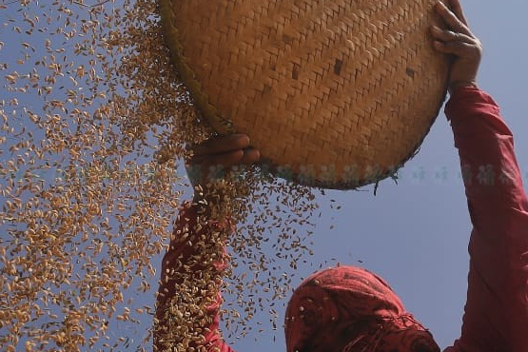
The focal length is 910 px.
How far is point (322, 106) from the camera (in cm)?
128.2
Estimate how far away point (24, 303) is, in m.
1.158
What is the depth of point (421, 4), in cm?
140.4
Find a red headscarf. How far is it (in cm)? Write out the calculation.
Position in the image: (352, 327)
Endpoints: (284, 317), (438, 344)
Apparent span = √((438 − 284)² + (344 − 317)²) = 156 px
True span ≈ 24.7 cm
Depth = focal length × true span ÷ apparent span = 910 × 24.7 ÷ 156 = 144.1 cm
